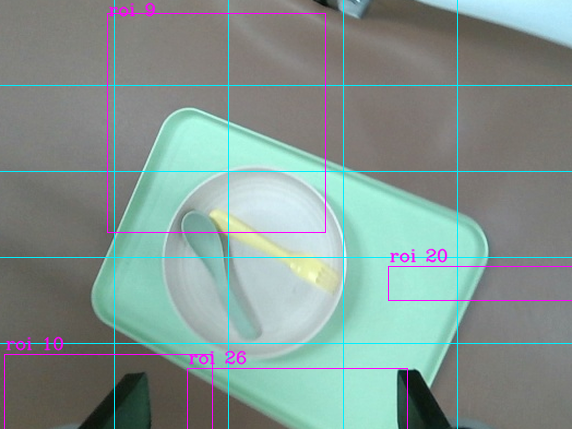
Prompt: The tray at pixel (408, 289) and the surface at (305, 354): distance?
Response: approx. 0.126 m

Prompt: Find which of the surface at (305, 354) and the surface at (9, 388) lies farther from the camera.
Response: the surface at (9, 388)

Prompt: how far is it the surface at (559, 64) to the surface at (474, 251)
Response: approx. 0.201 m

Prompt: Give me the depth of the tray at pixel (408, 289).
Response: approx. 0.416 m

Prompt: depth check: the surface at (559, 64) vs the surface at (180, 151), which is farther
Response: the surface at (180, 151)

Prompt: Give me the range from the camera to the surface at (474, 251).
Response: approx. 0.404 m

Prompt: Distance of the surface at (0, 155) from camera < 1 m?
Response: yep

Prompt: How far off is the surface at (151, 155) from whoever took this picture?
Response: approx. 0.488 m

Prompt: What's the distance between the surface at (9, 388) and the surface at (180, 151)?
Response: approx. 0.357 m

